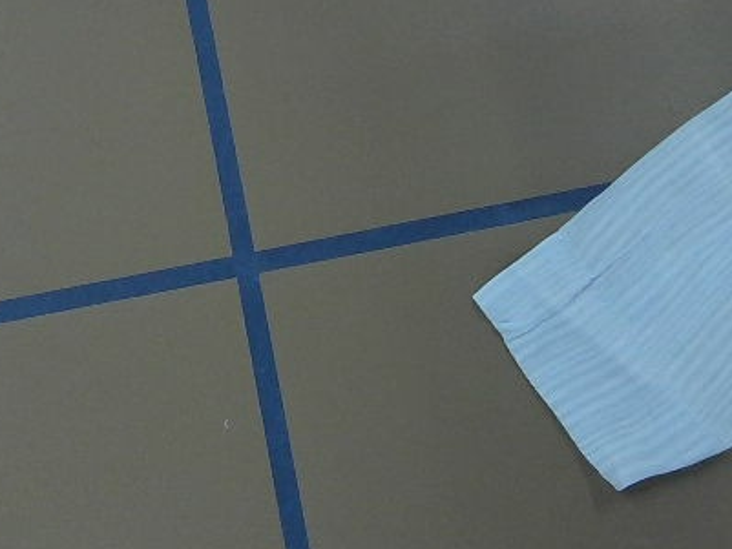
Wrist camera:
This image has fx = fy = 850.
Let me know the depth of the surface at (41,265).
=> roughly 368 millimetres
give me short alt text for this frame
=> Pale blue striped fabric on a grey-brown surface
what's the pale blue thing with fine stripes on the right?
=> It's a piece of fabric, and it looks like the end of a garment sleeve or leg.
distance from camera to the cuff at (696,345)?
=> roughly 382 millimetres
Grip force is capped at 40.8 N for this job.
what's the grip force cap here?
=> The grip force cap is 40.8 N.
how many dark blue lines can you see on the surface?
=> Two
